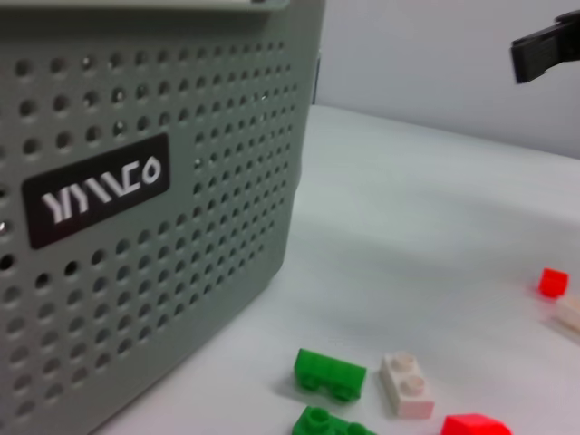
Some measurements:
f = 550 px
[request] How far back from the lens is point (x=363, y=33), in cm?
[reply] Around 77.6 centimeters.
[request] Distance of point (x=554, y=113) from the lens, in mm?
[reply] Estimated at 706 millimeters.
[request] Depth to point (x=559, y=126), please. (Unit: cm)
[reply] Close to 70.8 centimeters.
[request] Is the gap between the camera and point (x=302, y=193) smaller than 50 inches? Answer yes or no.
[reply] yes
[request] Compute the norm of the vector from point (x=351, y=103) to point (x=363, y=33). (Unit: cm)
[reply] Best guess: 9.9 centimeters.
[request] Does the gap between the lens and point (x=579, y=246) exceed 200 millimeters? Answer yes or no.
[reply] yes
